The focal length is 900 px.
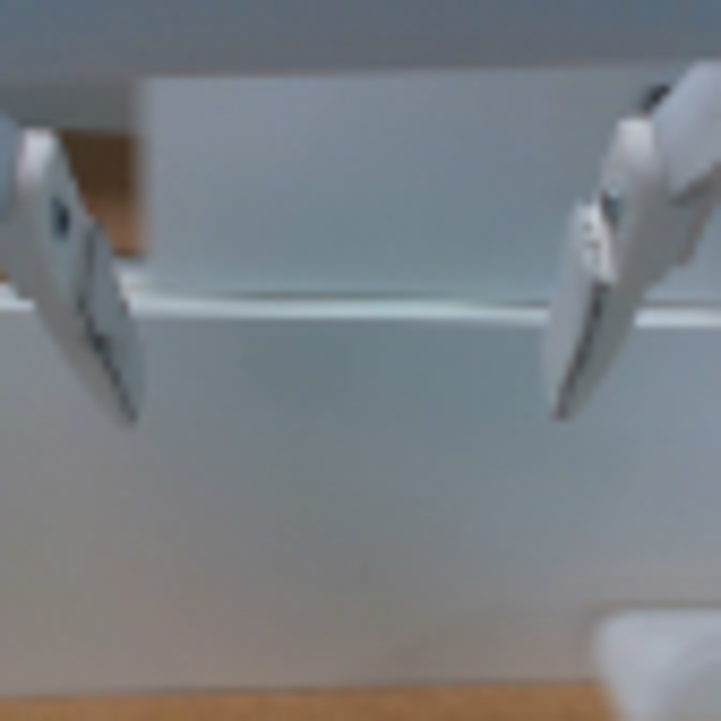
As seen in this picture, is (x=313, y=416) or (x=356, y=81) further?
(x=313, y=416)

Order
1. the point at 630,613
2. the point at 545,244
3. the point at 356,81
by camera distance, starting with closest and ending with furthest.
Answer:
the point at 356,81 → the point at 545,244 → the point at 630,613

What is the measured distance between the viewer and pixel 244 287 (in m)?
0.435

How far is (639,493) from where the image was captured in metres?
0.498

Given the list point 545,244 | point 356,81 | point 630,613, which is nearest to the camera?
point 356,81

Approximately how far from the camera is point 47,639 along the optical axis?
0.510 m

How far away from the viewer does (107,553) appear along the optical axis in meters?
0.486

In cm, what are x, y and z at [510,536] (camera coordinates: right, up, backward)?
(7.9, -9.8, -50.4)

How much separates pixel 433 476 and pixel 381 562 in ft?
0.204

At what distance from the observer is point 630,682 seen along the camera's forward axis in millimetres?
461

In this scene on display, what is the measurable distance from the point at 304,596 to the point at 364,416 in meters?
0.120

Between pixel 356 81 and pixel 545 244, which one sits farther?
pixel 545 244

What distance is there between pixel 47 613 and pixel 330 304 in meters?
0.238

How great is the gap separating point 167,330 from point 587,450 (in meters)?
0.227

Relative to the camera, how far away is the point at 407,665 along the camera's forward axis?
542mm

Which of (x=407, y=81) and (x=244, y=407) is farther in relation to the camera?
(x=244, y=407)

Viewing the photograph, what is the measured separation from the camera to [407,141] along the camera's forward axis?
0.417 m

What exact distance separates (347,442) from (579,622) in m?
0.189

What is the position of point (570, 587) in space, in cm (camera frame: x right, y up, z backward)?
(11.6, -13.1, -52.4)

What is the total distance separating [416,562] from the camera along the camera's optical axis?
507mm

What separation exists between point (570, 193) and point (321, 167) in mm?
122

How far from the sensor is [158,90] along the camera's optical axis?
1.291 feet

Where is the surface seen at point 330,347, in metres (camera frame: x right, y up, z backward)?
(-0.019, 0.007, -0.444)
